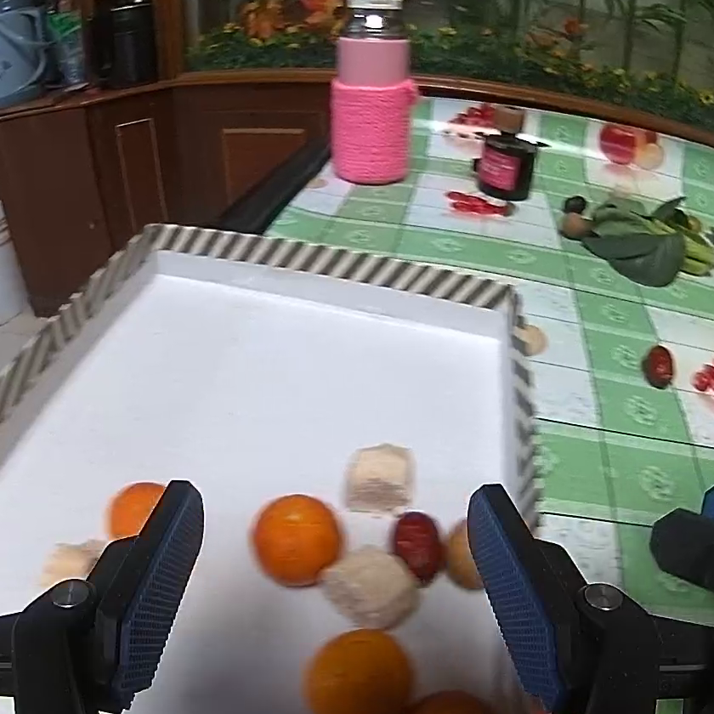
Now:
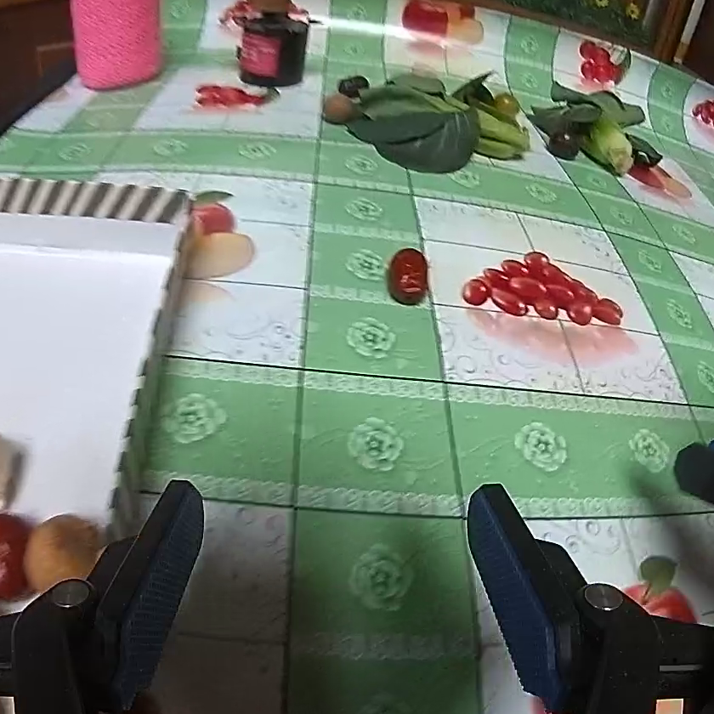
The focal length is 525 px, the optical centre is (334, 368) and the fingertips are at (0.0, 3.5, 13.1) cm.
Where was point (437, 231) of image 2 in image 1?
[666, 334]
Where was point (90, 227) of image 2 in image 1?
[425, 304]
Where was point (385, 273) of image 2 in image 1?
[640, 364]
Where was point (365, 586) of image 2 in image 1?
[668, 577]
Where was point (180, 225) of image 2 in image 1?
[505, 313]
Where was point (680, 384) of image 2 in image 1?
out of view
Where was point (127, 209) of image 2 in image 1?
[460, 293]
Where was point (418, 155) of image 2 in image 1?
[641, 270]
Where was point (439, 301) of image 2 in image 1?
[678, 387]
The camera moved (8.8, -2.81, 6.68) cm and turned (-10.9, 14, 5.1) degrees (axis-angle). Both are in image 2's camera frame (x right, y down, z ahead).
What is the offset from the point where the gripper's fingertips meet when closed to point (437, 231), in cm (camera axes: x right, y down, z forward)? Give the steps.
Same point in image 1: (666, 334)
Lens distortion: too large to triangulate
Depth ≈ 28.0 cm
Right of the camera ≈ 5.7 cm
Down from the camera ≈ -7.6 cm
Offset = (right, down, depth) - fingertips = (5.7, -7.6, 28.0) - (0.0, 3.5, 13.1) = (5.7, -11.1, 14.9) cm
If I closed now, would that point be between the fingertips? no
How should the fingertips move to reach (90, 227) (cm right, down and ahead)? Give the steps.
Same point in image 1: (425, 304)
Lens distortion: too large to triangulate
Depth ≈ 21.7 cm
Right of the camera ≈ -11.2 cm
Down from the camera ≈ -6.5 cm
Offset = (right, down, depth) - fingertips = (-11.2, -6.5, 21.7) - (0.0, 3.5, 13.1) = (-11.2, -10.0, 8.6) cm
If I closed now, would that point be between the fingertips? no
